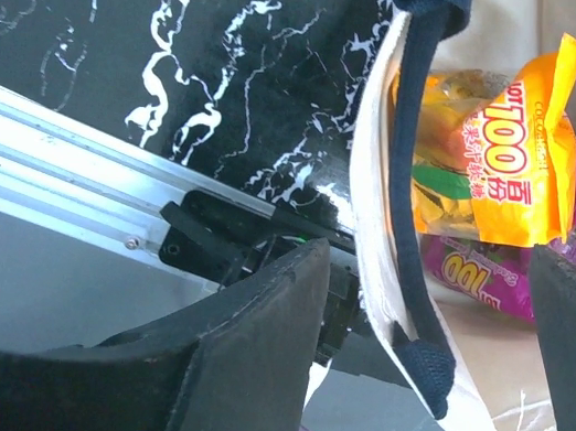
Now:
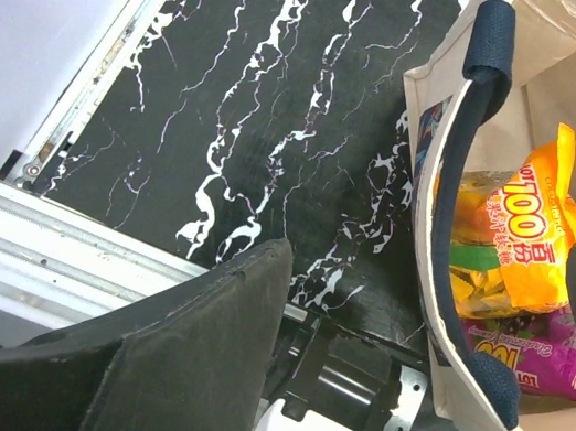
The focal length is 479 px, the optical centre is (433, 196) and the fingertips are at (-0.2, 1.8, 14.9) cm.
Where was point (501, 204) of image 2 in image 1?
[479, 130]
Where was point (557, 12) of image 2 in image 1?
out of view
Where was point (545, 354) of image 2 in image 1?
[510, 283]
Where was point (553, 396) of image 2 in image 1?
[513, 320]
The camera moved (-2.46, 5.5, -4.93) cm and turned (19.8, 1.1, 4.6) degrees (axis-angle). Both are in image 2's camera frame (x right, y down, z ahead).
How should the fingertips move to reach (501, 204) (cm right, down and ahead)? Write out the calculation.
Match in image 1: (479, 130)
Lens distortion: small
Corrected for the turn = (479, 130) rotated by (-19.8, -1.1, -4.6) degrees = (471, 294)
Disparity in y = 294 - 204 = 90 px
Pixels from centre = 294 - 196 = 98 px
Depth = (focal length · move down - pixels from centre · move ahead) / disparity = (479 · 5.5 - 98 · (-4.93)) / 90 = (2634.5 - (-483.14)) / 90 = 3117.64 / 90 = 34.6 cm
Right of the camera = (x - centre x) · depth / focal length = (501 - 433) · 34.6 / 479 = 4.9 cm
Down from the camera = (y - centre y) · depth / focal length = (204 - 196) · 34.6 / 479 = 0.6 cm
From the fingertips = (right, down, depth) - fingertips = (4.9, 0.6, 34.6) - (-0.2, 1.8, 14.9) = (5.1, -1.2, 19.7) cm
Between the fingers? no
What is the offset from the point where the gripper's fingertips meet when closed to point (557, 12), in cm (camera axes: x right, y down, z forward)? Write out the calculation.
Match in image 1: out of view, so can't triangulate
Estimated depth ≈ 26.5 cm
Right of the camera = (x - centre x) · depth / focal length = (557 - 433) · 26.5 / 479 = 6.9 cm
Down from the camera = (y - centre y) · depth / focal length = (12 - 196) · 26.5 / 479 = -10.2 cm
From the fingertips = (right, down, depth) - fingertips = (6.9, -10.2, 26.5) - (-0.2, 1.8, 14.9) = (7.1, -12.0, 11.6) cm
Between the fingers? no
